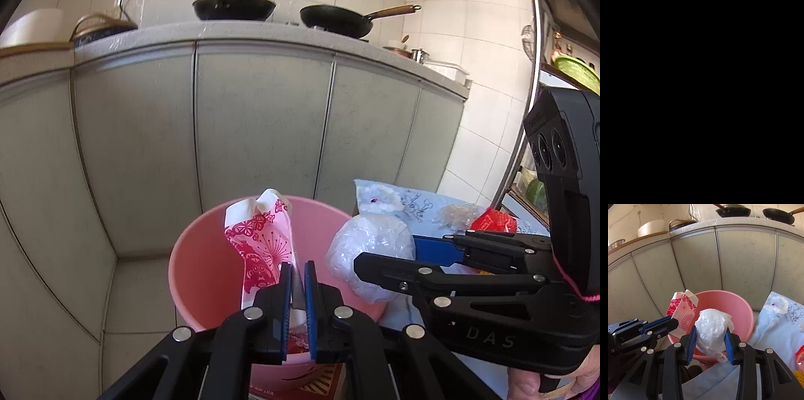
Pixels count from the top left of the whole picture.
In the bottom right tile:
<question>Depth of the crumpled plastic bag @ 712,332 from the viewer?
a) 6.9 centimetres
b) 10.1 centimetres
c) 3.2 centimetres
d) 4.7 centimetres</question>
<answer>b</answer>
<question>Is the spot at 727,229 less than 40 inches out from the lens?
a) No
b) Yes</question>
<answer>b</answer>
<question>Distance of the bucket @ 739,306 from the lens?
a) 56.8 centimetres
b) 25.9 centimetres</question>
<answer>b</answer>
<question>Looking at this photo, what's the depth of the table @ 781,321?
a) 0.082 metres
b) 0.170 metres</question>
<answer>b</answer>
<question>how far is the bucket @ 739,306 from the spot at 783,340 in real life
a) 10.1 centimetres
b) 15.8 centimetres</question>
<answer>b</answer>
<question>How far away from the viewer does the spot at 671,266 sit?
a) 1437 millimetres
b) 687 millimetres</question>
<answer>b</answer>
